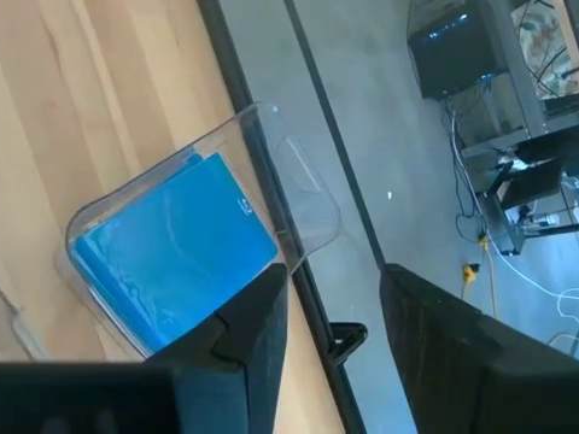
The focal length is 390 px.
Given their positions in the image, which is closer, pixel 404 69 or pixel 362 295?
pixel 362 295

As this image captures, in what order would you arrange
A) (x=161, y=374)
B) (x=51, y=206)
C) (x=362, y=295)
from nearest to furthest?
(x=161, y=374), (x=51, y=206), (x=362, y=295)

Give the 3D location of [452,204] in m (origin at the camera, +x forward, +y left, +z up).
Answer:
(2.712, -1.130, 0.088)

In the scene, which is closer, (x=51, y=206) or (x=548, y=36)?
(x=51, y=206)

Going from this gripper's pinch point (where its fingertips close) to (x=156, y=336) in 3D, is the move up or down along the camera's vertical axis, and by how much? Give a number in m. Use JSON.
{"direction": "down", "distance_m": 0.092}

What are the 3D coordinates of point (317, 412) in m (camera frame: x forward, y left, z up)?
(0.507, -0.037, -0.254)

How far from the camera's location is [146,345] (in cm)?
36.7

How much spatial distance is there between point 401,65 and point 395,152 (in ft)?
2.117

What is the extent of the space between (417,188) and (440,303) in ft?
8.243

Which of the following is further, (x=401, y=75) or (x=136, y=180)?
(x=401, y=75)

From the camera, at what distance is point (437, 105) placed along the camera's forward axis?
280.1cm

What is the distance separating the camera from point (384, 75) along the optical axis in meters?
2.421

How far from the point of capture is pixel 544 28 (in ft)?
8.333

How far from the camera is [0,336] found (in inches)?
12.26

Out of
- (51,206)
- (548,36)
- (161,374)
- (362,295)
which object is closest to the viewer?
(161,374)

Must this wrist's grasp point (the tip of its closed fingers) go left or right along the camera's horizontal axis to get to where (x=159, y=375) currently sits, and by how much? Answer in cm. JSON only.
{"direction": "left", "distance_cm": 2.2}

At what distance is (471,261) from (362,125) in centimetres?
132.0

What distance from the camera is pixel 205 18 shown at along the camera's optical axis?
0.502 metres

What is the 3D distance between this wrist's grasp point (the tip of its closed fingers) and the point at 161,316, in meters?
0.297

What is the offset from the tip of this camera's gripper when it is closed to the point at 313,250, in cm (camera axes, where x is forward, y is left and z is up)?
(41.1, -2.1, -2.5)

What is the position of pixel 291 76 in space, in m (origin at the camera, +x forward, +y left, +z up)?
(1.893, -0.008, 0.678)

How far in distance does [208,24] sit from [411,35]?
2.586 metres

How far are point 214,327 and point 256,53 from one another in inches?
73.57

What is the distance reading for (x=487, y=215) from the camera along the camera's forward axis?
2.983 m

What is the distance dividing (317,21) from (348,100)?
1.478ft

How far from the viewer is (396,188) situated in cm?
231.2

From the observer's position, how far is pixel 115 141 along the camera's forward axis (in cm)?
40.1
